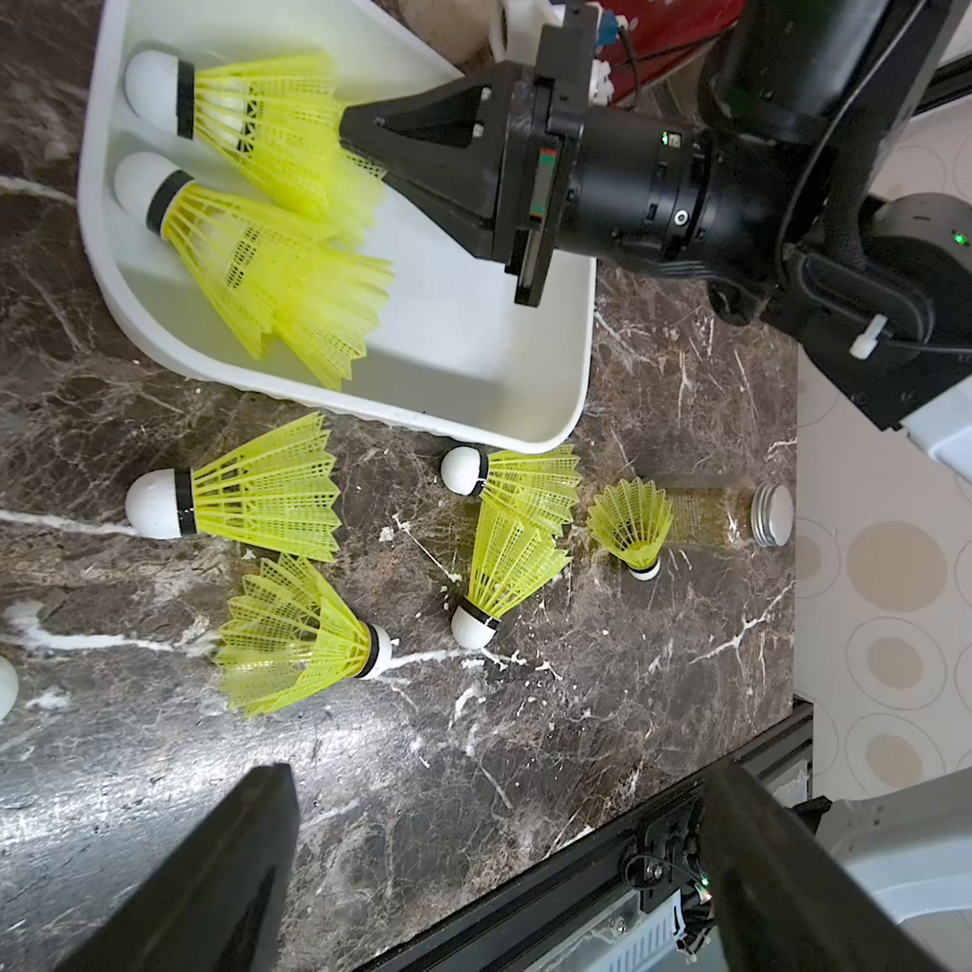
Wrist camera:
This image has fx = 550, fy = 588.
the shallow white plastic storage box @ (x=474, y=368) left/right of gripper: left
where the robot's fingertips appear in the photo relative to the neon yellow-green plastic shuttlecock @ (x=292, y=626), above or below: below
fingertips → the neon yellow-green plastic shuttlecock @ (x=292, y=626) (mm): 206
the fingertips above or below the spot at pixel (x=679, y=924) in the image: above
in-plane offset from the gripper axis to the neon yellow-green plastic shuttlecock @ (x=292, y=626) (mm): left by 100, then down by 98
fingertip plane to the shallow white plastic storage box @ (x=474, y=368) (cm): 28.1
